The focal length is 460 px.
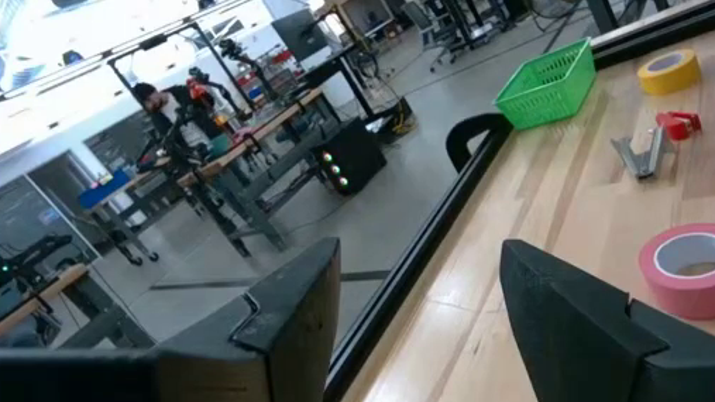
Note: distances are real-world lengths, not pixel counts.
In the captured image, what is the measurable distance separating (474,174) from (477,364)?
0.30 metres

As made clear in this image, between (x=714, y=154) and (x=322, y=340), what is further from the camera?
(x=714, y=154)

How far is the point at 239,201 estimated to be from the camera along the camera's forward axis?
10.588 feet

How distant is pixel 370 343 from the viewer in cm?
41.9

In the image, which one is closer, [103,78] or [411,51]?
[103,78]

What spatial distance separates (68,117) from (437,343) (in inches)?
176.20

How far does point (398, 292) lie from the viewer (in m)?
0.46

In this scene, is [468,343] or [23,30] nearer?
[468,343]

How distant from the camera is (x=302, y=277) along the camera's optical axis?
0.275ft

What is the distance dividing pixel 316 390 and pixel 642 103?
0.55m

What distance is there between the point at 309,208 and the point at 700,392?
367.7 centimetres

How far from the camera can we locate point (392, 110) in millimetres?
3664

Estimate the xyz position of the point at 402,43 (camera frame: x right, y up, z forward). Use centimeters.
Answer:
(46.6, 161.5, 459.9)

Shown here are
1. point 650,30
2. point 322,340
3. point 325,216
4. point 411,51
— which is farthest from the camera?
point 411,51

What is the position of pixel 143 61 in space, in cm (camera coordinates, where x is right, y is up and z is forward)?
(-177.1, 116.1, 386.0)

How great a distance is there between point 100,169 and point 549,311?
14.266ft

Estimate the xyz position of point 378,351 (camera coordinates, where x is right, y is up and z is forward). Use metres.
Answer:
(0.019, -0.134, 0.409)

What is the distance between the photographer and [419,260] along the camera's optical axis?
485 mm

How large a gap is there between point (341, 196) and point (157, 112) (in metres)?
1.40

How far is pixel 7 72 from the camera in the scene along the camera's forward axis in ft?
12.84

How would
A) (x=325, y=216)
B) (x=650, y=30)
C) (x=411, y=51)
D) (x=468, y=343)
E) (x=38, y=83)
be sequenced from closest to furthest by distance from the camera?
(x=468, y=343), (x=650, y=30), (x=325, y=216), (x=38, y=83), (x=411, y=51)

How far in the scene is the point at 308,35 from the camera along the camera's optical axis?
12.593ft

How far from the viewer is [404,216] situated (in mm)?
2640
